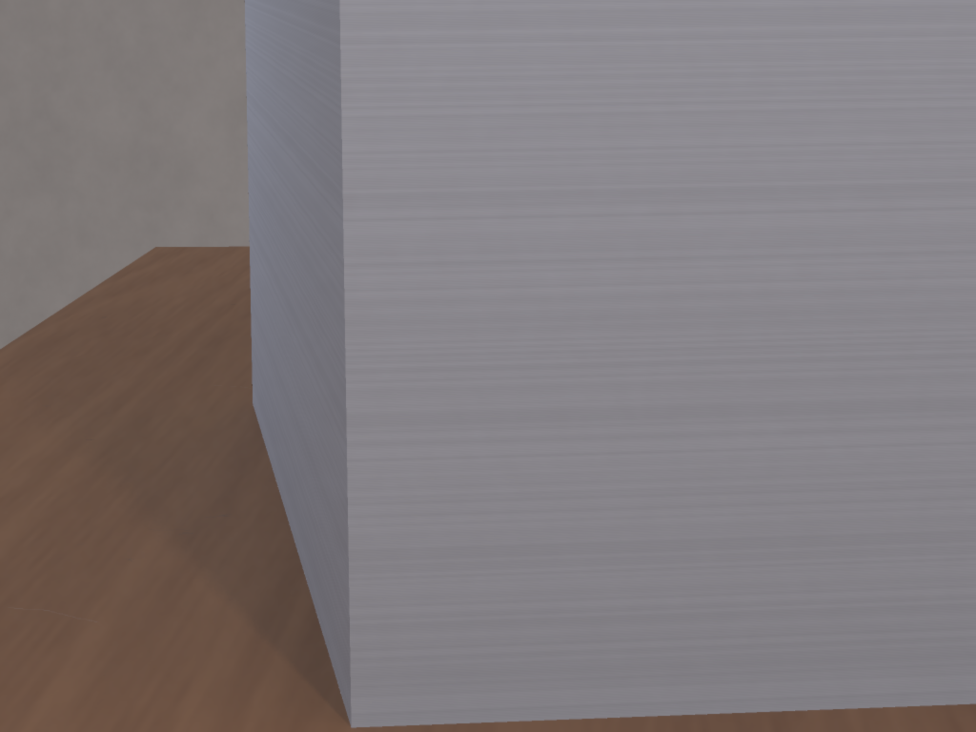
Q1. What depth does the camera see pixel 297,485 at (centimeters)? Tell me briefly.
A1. It's 53.1 cm away.

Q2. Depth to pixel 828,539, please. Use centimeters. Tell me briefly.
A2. Approximately 42.0 cm.

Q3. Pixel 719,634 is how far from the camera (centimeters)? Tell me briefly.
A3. Looks like 42.0 cm.

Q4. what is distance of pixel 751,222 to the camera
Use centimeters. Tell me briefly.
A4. Close to 41.3 cm.

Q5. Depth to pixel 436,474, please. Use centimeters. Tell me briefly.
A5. Roughly 41.2 cm from the viewpoint.

